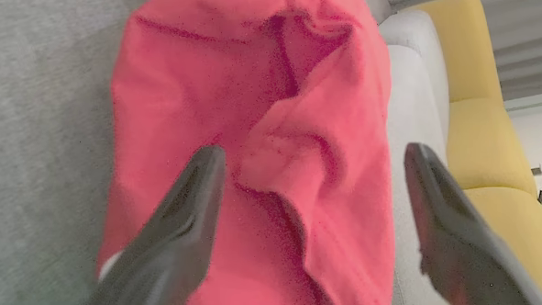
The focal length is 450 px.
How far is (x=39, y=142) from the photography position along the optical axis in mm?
144

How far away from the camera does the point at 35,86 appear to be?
14.5cm

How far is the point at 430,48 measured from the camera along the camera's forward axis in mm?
1970

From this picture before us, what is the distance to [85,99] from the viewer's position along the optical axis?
0.529ft

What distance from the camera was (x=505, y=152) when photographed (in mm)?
1788

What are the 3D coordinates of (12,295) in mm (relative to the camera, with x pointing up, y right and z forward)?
(-39, -71, 131)

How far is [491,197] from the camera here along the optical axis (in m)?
1.538

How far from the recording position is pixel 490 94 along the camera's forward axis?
8.381ft

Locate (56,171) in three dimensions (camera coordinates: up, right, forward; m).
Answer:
(-0.006, -0.067, 0.147)

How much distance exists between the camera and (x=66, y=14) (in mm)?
159

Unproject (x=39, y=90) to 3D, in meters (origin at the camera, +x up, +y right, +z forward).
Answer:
(0.020, -0.073, 0.146)

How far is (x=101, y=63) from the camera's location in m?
0.169
